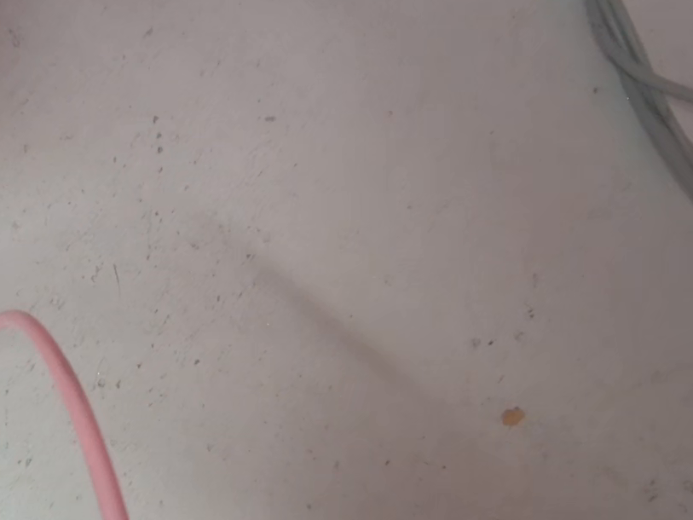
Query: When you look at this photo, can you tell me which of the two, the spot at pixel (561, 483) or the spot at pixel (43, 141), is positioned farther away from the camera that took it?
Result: The spot at pixel (561, 483)
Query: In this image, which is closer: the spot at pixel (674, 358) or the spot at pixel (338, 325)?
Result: The spot at pixel (338, 325)
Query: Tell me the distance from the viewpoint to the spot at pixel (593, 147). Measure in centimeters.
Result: Approximately 26.1 cm
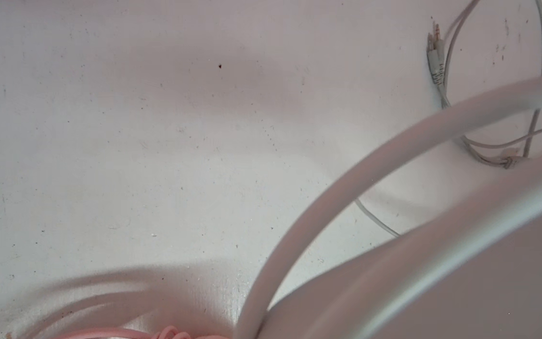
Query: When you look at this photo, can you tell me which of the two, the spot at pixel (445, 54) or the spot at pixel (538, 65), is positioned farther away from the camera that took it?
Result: The spot at pixel (538, 65)
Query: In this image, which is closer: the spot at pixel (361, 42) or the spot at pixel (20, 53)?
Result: The spot at pixel (20, 53)
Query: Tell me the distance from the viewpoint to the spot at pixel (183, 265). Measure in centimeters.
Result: Approximately 25.3 cm
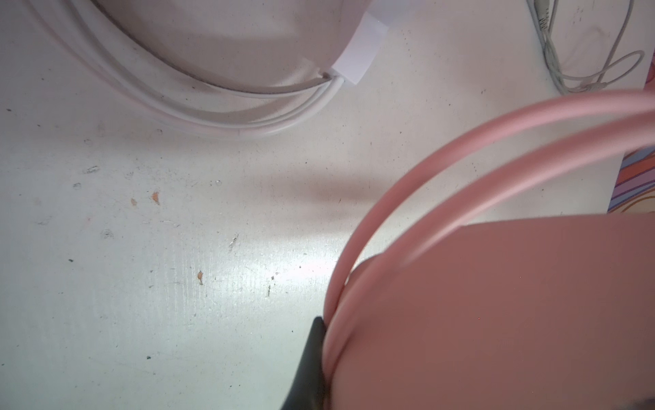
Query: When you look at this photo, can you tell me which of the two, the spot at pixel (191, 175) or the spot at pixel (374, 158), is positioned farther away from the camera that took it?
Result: The spot at pixel (374, 158)
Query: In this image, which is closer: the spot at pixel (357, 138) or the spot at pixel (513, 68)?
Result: The spot at pixel (357, 138)
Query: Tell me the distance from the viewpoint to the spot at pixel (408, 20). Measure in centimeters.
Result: Approximately 20.8 cm
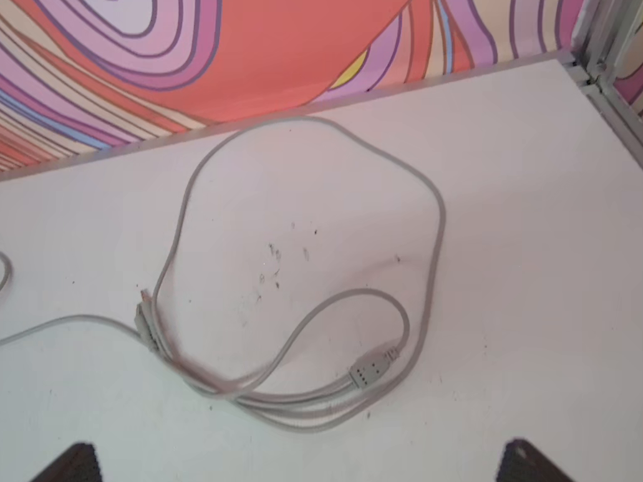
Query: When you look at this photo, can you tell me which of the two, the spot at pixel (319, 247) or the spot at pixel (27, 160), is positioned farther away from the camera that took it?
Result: The spot at pixel (27, 160)
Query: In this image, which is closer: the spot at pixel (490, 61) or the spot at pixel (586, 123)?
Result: The spot at pixel (586, 123)
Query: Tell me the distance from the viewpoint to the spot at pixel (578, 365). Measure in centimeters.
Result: Approximately 27.6 cm
